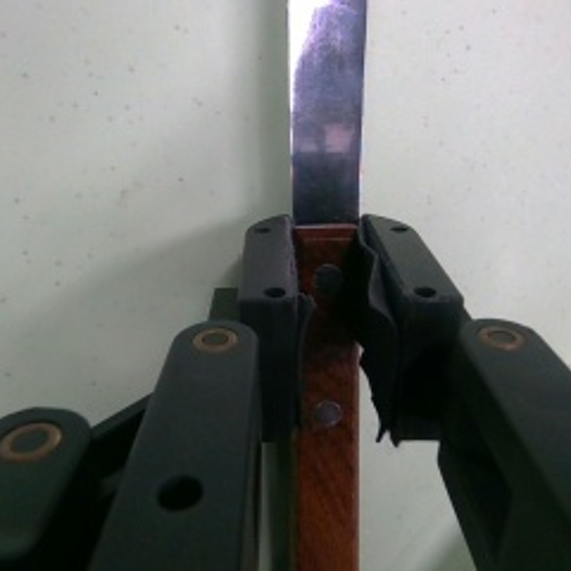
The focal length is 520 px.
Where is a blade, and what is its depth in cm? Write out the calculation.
Position in the image: (327, 24)
Endpoints: (291, 111), (360, 111)
Size in the image = 360 − 291 = 69 px
True size ≈ 1.3 cm
Distance = focal length × true size / size in the image = 520 × 1.3 / 69 = 9.8 cm
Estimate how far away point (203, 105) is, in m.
0.10
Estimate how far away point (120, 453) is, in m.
0.07
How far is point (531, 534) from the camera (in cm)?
5.6
